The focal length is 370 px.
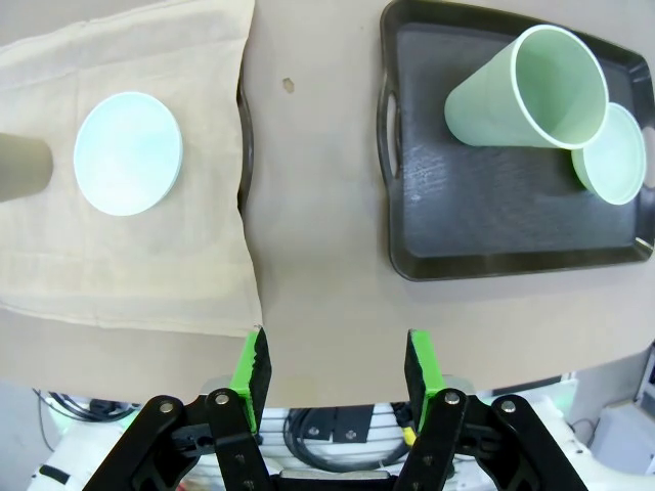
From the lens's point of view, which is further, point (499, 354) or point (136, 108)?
point (499, 354)

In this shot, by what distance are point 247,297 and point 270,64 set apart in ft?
0.781

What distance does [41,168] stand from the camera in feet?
1.042

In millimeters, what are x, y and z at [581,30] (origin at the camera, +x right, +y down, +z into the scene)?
(328, -287, 338)

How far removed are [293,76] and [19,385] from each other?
578 mm

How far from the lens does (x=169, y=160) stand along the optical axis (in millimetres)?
299

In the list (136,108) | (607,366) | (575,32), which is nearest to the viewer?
(136,108)

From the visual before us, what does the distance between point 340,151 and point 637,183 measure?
1.152 feet

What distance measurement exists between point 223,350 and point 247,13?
35.4 cm

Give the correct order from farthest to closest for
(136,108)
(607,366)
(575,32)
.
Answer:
1. (607,366)
2. (575,32)
3. (136,108)

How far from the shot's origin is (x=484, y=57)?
0.341m

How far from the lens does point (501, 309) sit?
1.324ft

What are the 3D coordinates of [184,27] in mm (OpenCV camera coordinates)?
(-145, -226, 307)

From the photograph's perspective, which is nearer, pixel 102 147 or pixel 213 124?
pixel 102 147

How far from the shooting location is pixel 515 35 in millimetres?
336

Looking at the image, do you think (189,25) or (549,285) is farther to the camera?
(549,285)

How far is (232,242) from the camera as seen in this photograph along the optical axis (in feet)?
1.150

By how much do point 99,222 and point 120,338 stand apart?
14.0 cm

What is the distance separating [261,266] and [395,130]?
194 mm

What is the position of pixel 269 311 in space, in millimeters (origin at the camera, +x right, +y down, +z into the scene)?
(-63, 63, 390)

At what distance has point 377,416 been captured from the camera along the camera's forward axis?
583 millimetres

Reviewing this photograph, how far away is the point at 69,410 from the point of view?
0.521 m

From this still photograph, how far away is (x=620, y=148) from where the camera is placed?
33.4 centimetres
